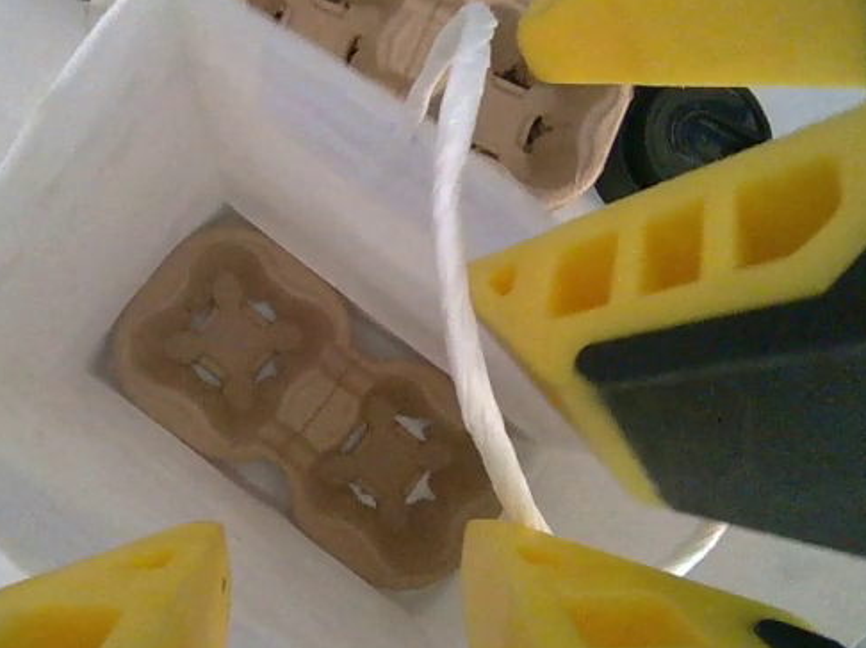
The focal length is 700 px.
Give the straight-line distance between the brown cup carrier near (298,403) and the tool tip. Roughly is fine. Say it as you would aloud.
twenty-seven centimetres
